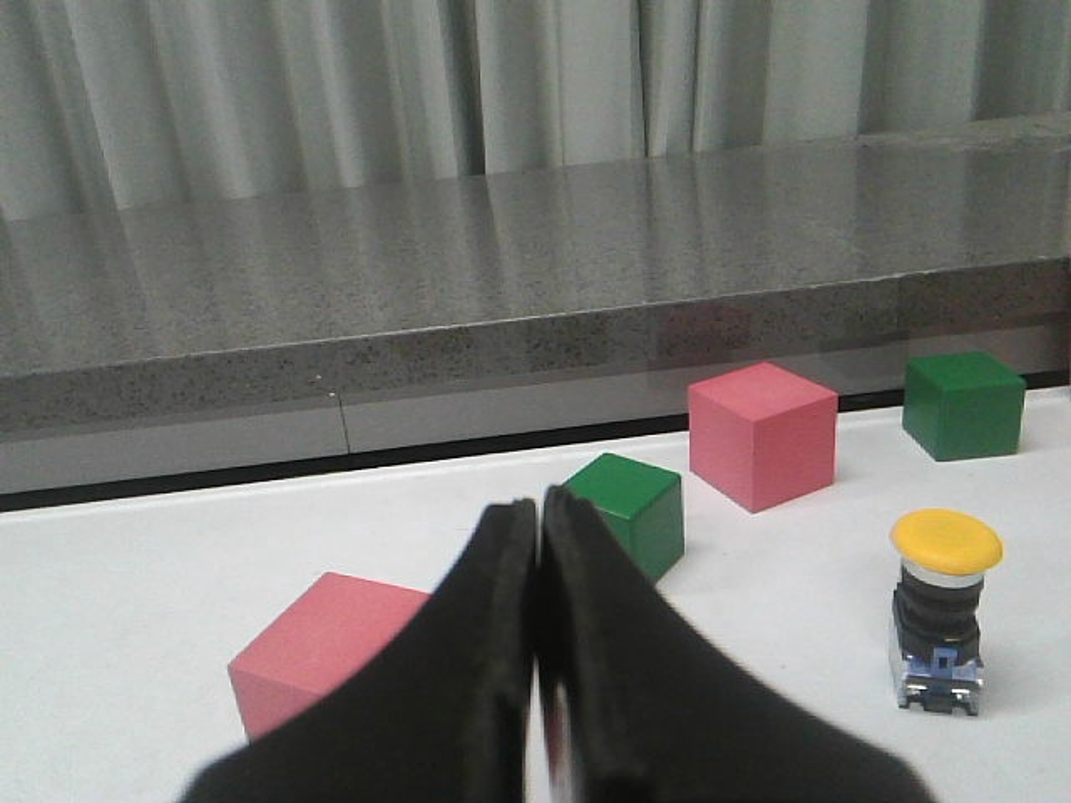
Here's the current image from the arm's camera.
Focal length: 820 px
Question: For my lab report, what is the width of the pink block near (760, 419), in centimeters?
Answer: Approx. 8.3 centimeters

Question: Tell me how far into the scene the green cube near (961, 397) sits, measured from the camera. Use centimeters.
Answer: Approx. 48.3 centimeters

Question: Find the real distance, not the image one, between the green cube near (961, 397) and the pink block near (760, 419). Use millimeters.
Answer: Approx. 131 millimeters

